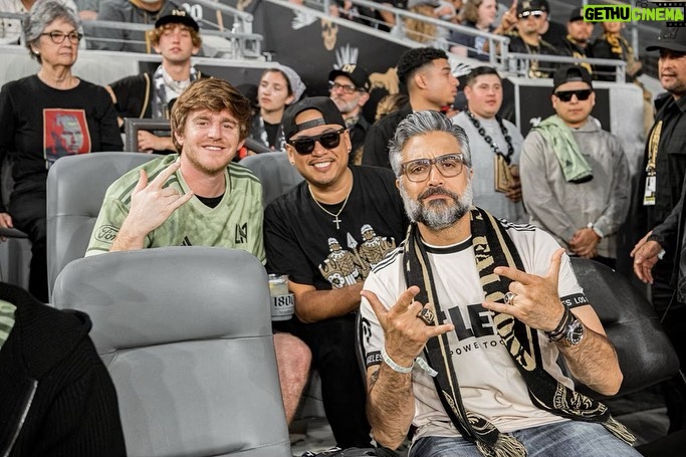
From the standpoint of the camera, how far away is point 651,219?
4461 millimetres

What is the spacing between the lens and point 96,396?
141 centimetres

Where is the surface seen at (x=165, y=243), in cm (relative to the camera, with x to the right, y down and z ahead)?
(-59, 5, 282)

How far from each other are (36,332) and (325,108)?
6.11 ft

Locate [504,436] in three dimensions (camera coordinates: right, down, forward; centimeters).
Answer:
(41, 53, 218)

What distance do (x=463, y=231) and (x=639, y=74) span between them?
18.1ft

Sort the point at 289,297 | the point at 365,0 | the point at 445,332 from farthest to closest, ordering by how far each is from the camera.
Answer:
1. the point at 365,0
2. the point at 289,297
3. the point at 445,332

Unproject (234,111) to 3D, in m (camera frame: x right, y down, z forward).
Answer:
(-0.38, -0.41, 2.99)

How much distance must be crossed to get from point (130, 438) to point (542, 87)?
5.05m

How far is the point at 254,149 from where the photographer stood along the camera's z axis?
3969mm

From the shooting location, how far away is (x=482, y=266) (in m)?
2.31

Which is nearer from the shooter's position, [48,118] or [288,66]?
[48,118]

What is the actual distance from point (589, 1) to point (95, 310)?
21.5ft

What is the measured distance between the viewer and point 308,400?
2.88 meters

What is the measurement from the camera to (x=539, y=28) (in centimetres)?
658

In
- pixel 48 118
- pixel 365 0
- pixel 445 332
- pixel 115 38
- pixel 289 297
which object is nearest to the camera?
pixel 445 332

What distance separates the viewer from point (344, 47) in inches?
247

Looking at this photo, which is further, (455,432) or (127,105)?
(127,105)

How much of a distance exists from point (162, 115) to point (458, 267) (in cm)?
238

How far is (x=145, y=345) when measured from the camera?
1959mm

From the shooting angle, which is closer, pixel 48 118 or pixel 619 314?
pixel 619 314

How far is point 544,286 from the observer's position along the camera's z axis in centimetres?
205

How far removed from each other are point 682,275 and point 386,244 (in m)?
1.05
